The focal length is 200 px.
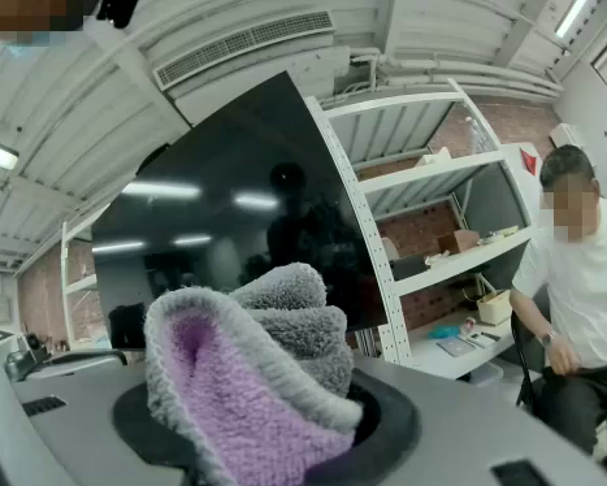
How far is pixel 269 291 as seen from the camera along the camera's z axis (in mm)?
79

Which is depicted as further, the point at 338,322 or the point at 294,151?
the point at 294,151

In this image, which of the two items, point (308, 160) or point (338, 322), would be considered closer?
point (338, 322)

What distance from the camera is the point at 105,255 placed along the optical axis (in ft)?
2.18

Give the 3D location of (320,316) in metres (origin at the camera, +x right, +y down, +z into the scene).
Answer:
(0.007, 0.028, 0.074)

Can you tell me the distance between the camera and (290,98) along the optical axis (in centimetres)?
47.9

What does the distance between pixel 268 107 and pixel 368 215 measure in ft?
1.75

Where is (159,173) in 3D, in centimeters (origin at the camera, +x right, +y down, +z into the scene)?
(-51.7, -26.5, 58.4)

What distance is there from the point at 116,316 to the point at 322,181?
102.8 centimetres

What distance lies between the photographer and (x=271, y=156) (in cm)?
48.1

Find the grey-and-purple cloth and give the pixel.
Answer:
[242,390]

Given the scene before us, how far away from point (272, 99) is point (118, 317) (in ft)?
3.49

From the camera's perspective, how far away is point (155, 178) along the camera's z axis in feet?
1.93

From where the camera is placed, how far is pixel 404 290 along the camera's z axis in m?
0.73

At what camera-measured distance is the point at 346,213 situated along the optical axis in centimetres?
43.6

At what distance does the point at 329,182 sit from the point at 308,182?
4.8 centimetres

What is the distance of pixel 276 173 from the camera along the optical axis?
47.6 centimetres
